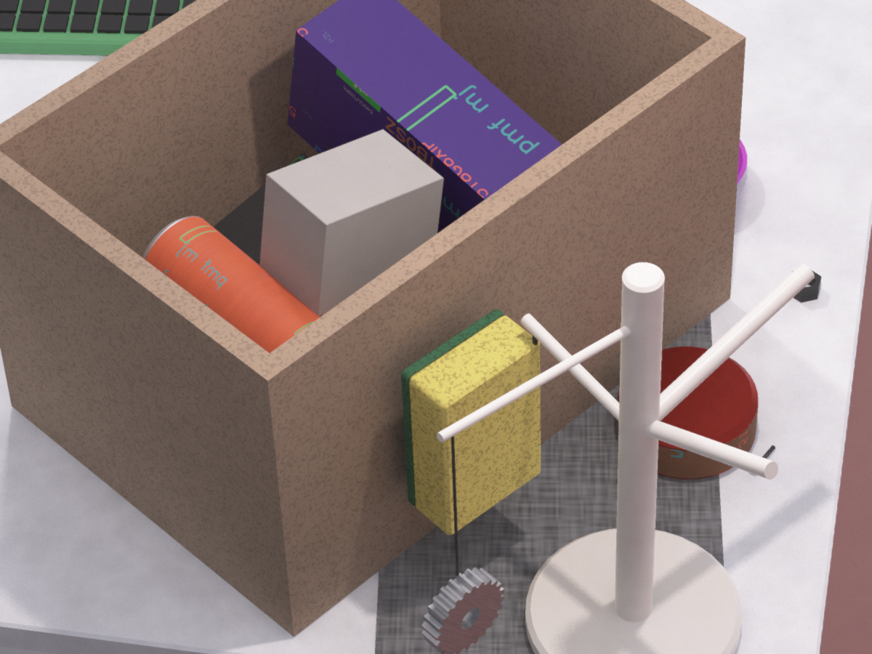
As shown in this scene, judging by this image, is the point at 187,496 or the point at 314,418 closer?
the point at 314,418

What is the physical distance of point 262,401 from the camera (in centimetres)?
161.7

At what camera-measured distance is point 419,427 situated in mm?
1684

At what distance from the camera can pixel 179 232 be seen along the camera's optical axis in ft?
5.753

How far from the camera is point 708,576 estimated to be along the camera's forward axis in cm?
176.2

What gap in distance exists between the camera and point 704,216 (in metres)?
1.854

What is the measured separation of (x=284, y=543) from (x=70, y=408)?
19.8cm

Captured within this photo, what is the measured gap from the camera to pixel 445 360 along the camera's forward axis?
1.671 metres

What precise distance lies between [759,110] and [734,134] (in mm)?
237

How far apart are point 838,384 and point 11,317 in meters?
0.511

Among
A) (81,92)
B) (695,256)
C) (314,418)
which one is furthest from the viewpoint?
(695,256)

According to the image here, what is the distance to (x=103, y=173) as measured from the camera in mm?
1813

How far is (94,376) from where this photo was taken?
1.766 meters

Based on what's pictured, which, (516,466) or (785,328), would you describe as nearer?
(516,466)

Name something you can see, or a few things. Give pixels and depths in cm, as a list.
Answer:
- block (346,217): 169.3 cm

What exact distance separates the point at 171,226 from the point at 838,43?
0.573 metres

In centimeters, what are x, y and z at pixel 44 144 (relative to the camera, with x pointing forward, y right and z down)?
(176.0, -22.7, -10.6)

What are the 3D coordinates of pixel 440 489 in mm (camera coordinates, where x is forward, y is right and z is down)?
(1704, 3, 91)
